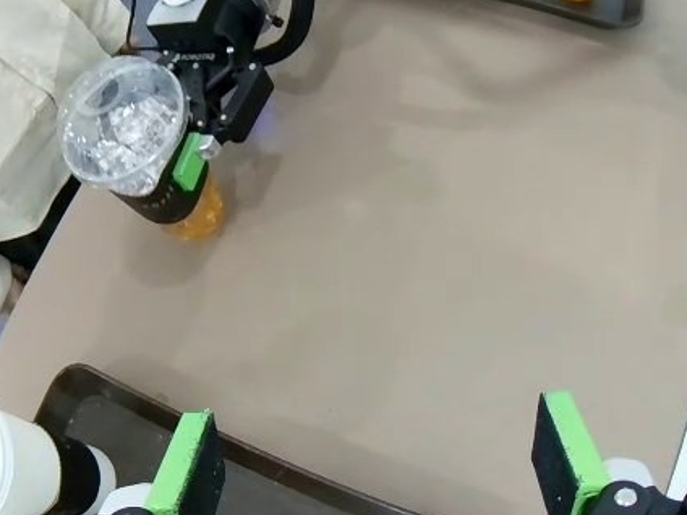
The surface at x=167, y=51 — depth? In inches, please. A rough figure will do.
17 inches
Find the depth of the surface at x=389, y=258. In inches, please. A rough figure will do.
19 inches
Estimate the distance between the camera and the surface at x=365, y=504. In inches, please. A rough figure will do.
16 inches
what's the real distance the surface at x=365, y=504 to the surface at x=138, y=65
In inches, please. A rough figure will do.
14 inches
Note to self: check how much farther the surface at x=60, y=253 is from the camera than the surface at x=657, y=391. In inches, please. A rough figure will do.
4 inches
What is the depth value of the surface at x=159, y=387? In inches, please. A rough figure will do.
18 inches
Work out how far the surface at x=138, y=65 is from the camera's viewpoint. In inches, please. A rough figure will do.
15 inches
